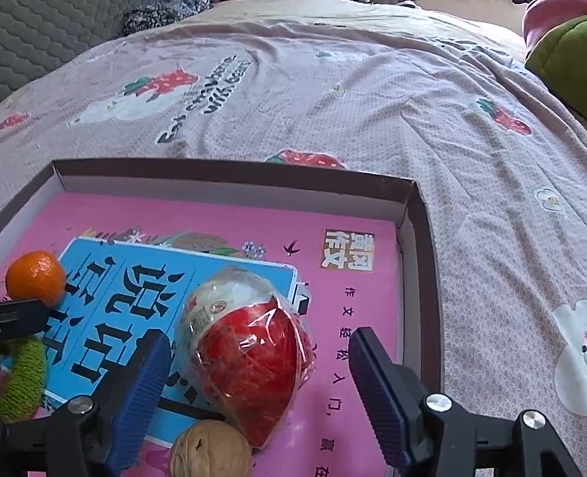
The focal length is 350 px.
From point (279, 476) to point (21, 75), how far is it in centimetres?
98.8

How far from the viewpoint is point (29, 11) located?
57.6 cm

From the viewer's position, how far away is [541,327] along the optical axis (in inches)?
6.33

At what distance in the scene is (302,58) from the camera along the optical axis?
0.464 metres

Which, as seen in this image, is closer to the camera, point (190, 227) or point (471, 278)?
point (471, 278)

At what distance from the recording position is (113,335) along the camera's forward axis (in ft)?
0.538

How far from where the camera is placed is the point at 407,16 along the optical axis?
36.35 inches

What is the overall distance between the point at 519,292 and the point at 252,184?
0.620 feet

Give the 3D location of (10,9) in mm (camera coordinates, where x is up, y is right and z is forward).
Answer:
(601, -702, 513)

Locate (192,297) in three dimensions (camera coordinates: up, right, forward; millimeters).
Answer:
(-24, -40, 135)

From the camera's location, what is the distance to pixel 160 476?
0.114 meters

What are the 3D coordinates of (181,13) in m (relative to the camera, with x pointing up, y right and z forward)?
(0.788, -0.369, 0.980)

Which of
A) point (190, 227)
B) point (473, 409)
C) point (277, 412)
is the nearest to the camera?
point (277, 412)

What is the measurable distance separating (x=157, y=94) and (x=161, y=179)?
224 millimetres

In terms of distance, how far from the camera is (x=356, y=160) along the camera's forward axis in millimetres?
283

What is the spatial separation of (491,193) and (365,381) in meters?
0.218

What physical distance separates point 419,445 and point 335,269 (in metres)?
0.134

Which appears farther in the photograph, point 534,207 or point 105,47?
point 105,47

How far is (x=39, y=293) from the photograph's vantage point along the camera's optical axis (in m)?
0.160

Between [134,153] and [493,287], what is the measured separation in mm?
315

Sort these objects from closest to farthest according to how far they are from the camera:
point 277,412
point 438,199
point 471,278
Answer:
point 277,412
point 471,278
point 438,199

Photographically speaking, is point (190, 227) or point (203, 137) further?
point (203, 137)

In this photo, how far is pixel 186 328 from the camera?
0.411ft
